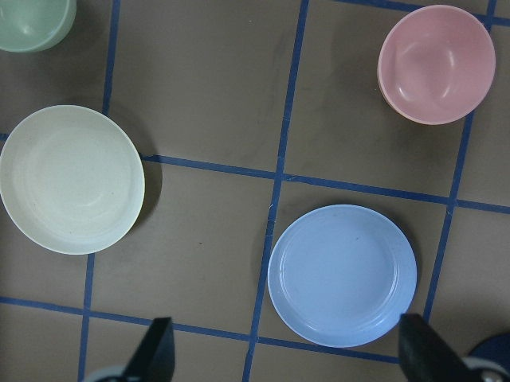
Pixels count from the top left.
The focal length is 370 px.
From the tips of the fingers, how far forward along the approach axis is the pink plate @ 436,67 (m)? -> Roughly 0.33 meters ahead of the tips.
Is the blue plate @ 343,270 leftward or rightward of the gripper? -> Going by the photo, right.
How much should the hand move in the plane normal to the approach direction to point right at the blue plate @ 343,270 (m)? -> In the tool frame, pointing the fingers straight at the blue plate @ 343,270 calls for a shift of 0.11 meters to the right and 0.09 meters down.
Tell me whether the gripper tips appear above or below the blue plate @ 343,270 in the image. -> In the image, the gripper tips are below the blue plate @ 343,270.
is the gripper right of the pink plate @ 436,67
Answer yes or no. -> no
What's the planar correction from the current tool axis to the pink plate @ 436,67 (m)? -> Move the gripper 0.21 meters to the right and 0.18 meters up.
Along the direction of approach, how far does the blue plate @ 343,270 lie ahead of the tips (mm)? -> I'd say 347 millimeters.
